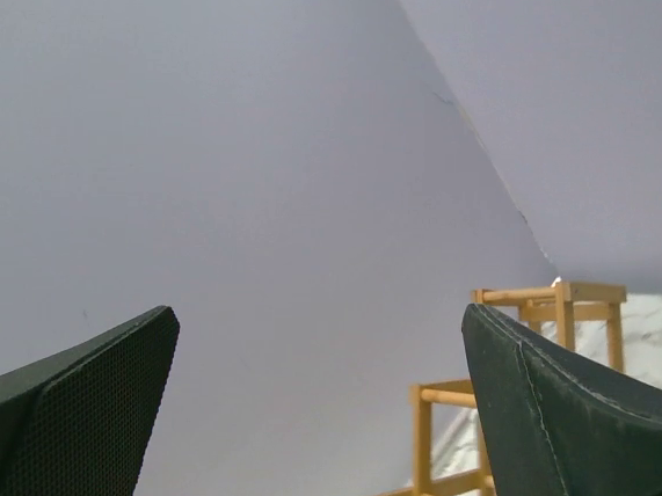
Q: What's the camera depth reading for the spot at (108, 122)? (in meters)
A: I'd estimate 0.560 metres.
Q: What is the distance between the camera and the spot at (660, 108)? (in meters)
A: Approximately 0.620 metres.
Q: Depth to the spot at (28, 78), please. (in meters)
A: About 0.521 metres.
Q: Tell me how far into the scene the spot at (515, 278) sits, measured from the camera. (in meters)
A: Roughly 0.888 metres from the viewpoint.
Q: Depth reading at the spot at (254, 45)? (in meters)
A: Around 0.651 metres.
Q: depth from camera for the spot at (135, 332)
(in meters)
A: The depth is 0.120 metres.
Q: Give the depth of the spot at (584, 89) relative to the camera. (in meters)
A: 0.674 metres.
